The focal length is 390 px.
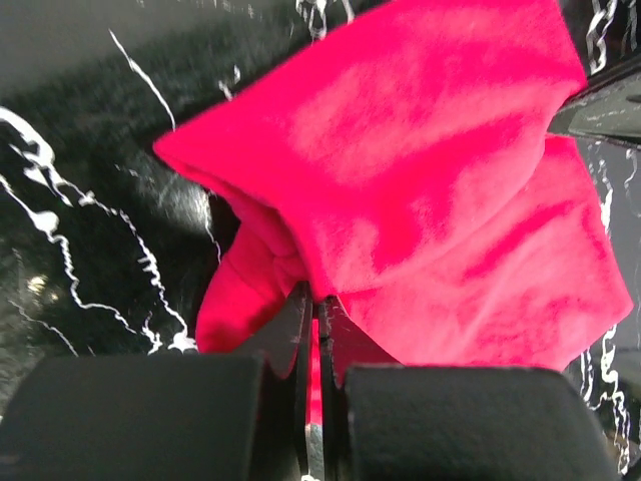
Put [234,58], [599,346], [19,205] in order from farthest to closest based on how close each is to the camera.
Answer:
[599,346] > [234,58] > [19,205]

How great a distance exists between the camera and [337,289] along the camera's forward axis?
136 millimetres

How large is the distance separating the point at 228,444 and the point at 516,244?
0.227m

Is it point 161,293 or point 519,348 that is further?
point 519,348

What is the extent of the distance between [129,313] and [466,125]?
15.8 cm

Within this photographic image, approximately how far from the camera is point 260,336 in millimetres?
93

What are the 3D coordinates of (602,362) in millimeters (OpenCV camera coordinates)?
(267, 113, 368)

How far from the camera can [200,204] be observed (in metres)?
0.158

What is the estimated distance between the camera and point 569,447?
0.030 m

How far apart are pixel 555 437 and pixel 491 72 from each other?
0.173 m

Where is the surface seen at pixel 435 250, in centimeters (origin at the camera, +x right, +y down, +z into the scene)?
(4.5, 0.2, 15.5)

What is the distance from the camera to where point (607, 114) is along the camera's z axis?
0.184 meters

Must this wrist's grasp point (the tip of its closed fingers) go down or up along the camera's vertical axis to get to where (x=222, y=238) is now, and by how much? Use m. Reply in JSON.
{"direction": "up", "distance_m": 0.021}

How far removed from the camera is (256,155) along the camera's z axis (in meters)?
0.135

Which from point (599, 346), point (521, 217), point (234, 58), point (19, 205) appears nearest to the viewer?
point (19, 205)

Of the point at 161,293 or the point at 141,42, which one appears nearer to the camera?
the point at 141,42

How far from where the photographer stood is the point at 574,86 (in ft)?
0.592

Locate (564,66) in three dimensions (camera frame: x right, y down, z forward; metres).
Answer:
(0.112, -0.082, 0.178)

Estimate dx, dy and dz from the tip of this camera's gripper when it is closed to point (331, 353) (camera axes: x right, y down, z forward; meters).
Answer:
(0.004, 0.004, -0.066)

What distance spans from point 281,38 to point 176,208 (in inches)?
3.21

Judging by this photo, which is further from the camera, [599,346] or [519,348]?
[599,346]

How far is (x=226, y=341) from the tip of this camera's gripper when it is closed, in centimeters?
4.5

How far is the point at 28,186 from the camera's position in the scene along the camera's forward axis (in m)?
0.129

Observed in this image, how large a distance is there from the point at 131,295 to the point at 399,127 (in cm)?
12.5

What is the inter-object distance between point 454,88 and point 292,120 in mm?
72

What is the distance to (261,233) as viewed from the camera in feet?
0.466

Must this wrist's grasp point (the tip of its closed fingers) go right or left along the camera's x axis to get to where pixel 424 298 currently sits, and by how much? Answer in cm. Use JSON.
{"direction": "right", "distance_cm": 5.4}
